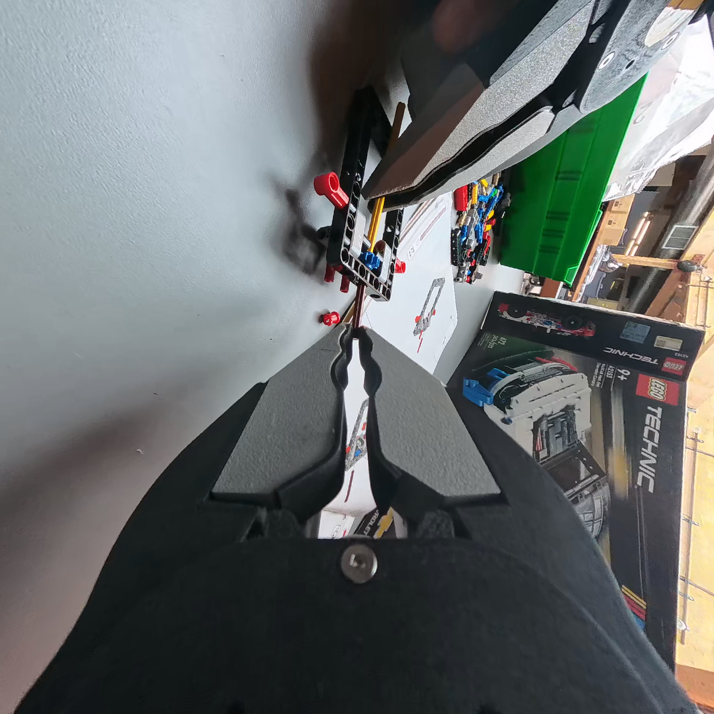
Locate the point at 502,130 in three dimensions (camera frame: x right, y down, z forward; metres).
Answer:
(0.071, -0.110, 0.145)

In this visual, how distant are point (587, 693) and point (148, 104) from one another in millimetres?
153

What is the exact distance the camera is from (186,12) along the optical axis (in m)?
0.086

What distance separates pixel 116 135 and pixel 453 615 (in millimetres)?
134

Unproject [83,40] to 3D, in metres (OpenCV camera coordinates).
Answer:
(-0.066, -0.077, 0.073)

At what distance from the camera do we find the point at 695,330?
387mm

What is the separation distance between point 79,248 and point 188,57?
2.58 inches

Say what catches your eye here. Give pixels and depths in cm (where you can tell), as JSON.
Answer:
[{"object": "green bin", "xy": [571, 193], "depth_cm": 34.8}, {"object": "blue gear", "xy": [369, 259], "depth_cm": 15.2}, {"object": "loose red pin", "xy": [331, 318]}, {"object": "brown axle", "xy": [359, 305], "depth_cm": 15.3}]

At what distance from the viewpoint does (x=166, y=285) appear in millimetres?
105

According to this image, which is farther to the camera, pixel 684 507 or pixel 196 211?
pixel 684 507

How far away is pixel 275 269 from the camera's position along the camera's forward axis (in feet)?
0.457

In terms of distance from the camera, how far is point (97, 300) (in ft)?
0.297

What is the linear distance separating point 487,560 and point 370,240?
0.466 ft

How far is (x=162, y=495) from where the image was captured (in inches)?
2.50

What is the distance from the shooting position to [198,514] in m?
0.060

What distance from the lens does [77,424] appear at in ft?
0.316

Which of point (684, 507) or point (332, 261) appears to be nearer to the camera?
point (332, 261)

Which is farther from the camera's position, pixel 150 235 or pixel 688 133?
pixel 688 133
